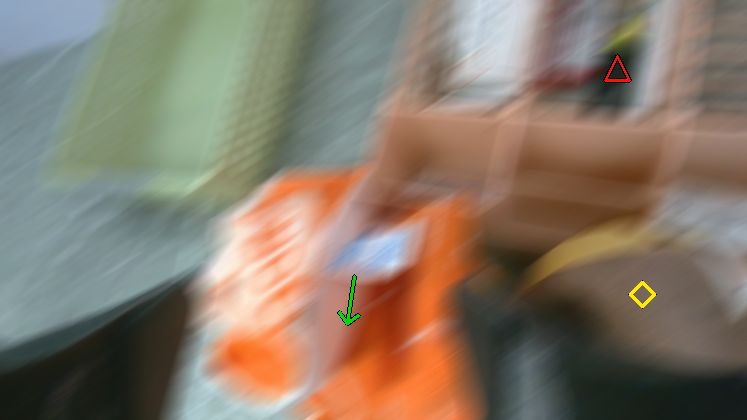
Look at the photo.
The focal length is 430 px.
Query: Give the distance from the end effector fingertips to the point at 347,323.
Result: 76 millimetres
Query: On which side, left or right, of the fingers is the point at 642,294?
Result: right
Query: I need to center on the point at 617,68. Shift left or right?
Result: right
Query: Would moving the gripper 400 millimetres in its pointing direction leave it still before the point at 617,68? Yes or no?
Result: no
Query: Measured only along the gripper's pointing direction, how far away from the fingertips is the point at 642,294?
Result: 33 millimetres
